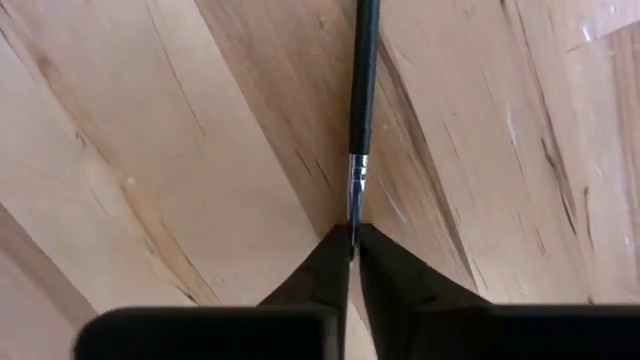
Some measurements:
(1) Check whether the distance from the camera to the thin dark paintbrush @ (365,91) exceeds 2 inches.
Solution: yes
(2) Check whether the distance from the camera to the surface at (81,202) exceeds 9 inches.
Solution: no
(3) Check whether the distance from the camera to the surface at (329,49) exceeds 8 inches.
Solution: no
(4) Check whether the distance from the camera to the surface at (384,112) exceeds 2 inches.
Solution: yes
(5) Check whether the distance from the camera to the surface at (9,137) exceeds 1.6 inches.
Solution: yes
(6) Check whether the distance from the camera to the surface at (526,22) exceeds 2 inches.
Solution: yes
